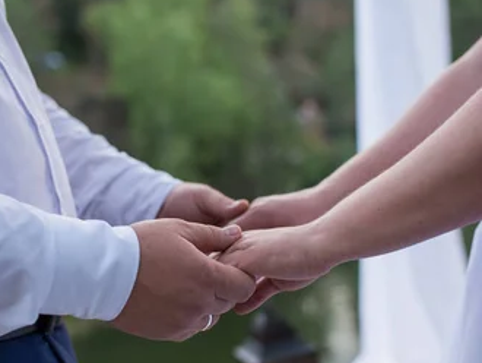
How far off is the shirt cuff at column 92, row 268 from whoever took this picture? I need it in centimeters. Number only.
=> 148
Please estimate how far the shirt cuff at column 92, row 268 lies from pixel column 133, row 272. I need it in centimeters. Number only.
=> 5
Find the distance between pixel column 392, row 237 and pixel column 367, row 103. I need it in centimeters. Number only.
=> 185
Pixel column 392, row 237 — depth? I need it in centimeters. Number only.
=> 154
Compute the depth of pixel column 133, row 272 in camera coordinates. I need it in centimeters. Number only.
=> 150
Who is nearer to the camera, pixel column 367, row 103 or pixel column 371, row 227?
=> pixel column 371, row 227
